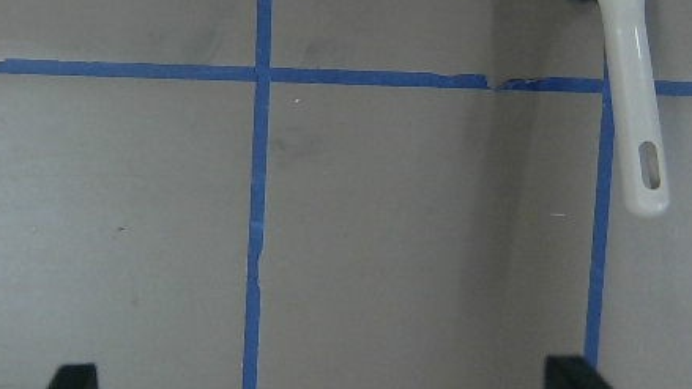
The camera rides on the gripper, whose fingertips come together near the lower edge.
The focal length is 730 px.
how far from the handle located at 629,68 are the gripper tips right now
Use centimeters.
36.5 centimetres.
